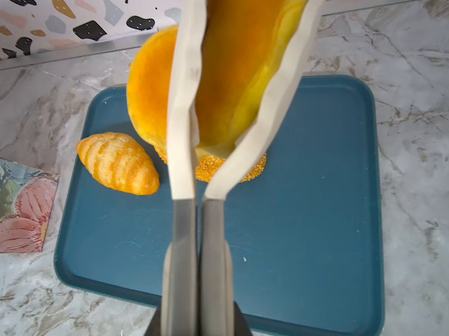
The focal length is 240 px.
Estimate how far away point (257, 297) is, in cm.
25.4
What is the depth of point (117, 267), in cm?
30.5
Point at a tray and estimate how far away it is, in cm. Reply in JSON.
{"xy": [303, 216], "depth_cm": 25.9}
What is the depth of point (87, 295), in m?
0.31
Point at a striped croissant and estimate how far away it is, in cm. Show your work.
Pixel: (118, 162)
Opposite edges: (96, 134), (142, 195)
Size in the image = √((142 − 96)² + (195 − 134)²) = 76 px
True size ≈ 9.9 cm
Depth = focal length × true size ÷ size in the image = 240 × 9.9 ÷ 76 = 31.3 cm
